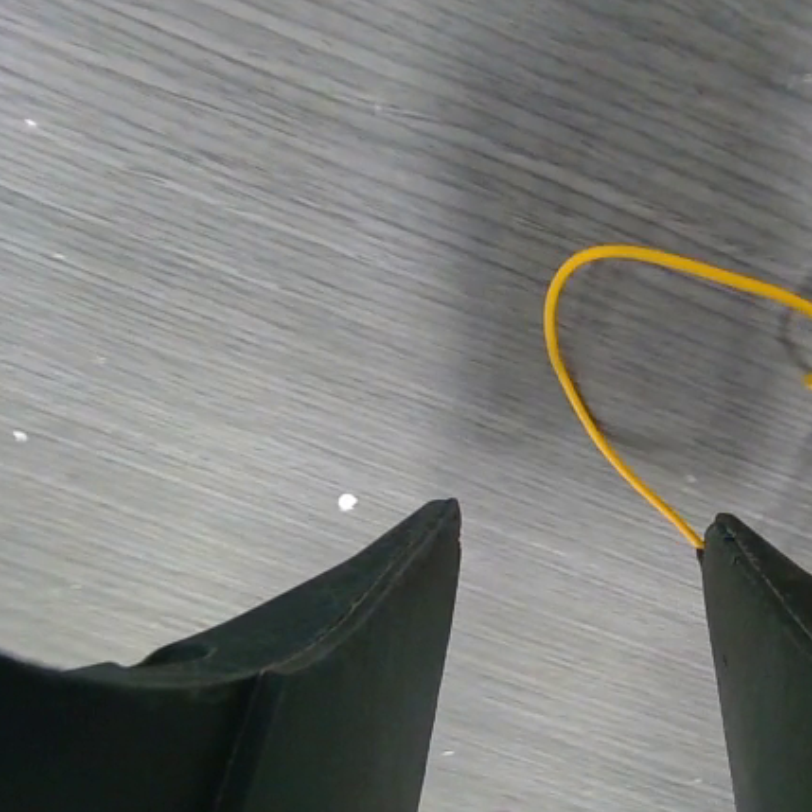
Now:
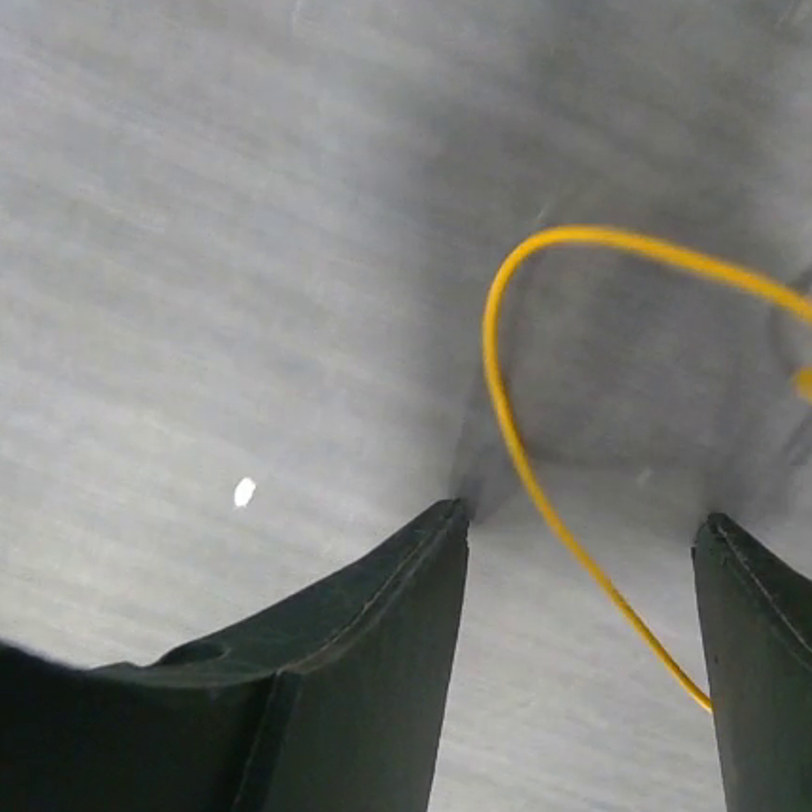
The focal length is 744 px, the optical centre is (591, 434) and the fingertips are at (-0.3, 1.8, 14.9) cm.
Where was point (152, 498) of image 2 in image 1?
[273, 506]
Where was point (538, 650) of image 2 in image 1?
[604, 631]
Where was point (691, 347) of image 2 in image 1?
[718, 348]
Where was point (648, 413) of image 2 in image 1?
[685, 410]
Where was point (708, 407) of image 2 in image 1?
[736, 403]
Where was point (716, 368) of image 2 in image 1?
[741, 366]
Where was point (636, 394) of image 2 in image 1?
[674, 393]
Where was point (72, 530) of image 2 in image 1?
[208, 535]
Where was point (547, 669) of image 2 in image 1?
[613, 648]
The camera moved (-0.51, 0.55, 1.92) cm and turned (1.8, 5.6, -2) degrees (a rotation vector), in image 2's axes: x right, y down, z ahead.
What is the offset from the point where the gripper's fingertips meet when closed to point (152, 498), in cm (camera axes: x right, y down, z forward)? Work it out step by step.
Same point in image 1: (273, 506)
Lens distortion: small
With the camera's turn undone = (273, 506) rotated by (-1.8, -5.6, 2) degrees = (179, 521)
Disparity in x = 179 - 152 = 27 px
Pixels from centre = 179 - 591 = -412 px
Depth = (focal length * move right - pixels from centre * move ahead) / disparity = (744 * (-0.51) - (-412) * 1.92) / 27 = (-379.44 - (-791.04)) / 27 = 411.6 / 27 = 15.2 cm
Right of the camera = (x - centre x) * depth / focal length = (152 - 591) * 15.2 / 744 = -9.0 cm
Down from the camera = (y - centre y) * depth / focal length = (498 - 434) * 15.2 / 744 = 1.3 cm
From the fingertips = (right, down, depth) - fingertips = (-9.0, 1.3, 15.2) - (-0.3, 1.8, 14.9) = (-8.7, -0.5, 0.3) cm
Between the fingers? no
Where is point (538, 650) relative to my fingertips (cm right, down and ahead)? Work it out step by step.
Same point in image 1: (604, 631)
Lens distortion: small
With the camera's turn undone = (604, 631) rotated by (-1.8, -5.6, 2) degrees = (524, 656)
Disparity in x = 524 - 538 = -14 px
Pixels from centre = 524 - 591 = -67 px
Depth = (focal length * move right - pixels from centre * move ahead) / disparity = (744 * (-0.51) - (-67) * 1.92) / (-14) = (-379.44 - (-128.64)) / (-14) = -250.8 / (-14) = 17.9 cm
Right of the camera = (x - centre x) * depth / focal length = (538 - 591) * 17.9 / 744 = -1.3 cm
Down from the camera = (y - centre y) * depth / focal length = (650 - 434) * 17.9 / 744 = 5.2 cm
From the fingertips = (right, down, depth) - fingertips = (-1.3, 5.2, 17.9) - (-0.3, 1.8, 14.9) = (-1.0, 3.4, 3.0) cm
Between the fingers? no
